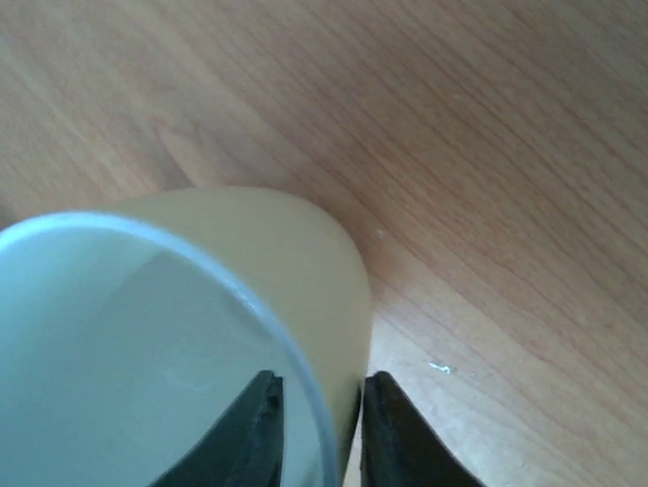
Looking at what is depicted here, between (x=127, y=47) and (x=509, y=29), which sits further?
(x=127, y=47)

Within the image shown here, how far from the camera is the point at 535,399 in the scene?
0.16 meters

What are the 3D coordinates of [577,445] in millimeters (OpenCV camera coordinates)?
(90, 72, 155)

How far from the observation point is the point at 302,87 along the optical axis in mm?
163

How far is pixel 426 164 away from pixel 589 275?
0.215 feet

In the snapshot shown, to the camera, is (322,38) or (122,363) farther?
(322,38)

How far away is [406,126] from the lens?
154 mm

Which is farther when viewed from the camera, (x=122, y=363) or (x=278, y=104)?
(x=278, y=104)

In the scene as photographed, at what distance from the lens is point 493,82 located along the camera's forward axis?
14.4cm

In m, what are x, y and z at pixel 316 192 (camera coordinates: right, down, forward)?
(-0.003, -0.019, 0.168)

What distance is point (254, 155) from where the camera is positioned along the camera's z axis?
0.17 metres

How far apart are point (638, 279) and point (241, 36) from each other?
0.539ft

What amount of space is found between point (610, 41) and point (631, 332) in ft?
0.31

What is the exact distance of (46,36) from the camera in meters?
0.19

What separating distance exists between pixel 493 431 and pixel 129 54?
0.21 metres

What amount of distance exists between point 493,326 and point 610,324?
3.7cm

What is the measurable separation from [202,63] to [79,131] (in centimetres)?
6.9

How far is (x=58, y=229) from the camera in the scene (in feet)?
0.27

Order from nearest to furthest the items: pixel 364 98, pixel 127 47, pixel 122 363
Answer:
pixel 122 363 → pixel 364 98 → pixel 127 47

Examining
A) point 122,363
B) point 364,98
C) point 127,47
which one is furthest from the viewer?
point 127,47

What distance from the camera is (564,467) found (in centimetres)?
15.8

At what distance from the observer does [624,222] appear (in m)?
0.14

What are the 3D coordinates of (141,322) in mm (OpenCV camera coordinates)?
(-58, 25, 139)
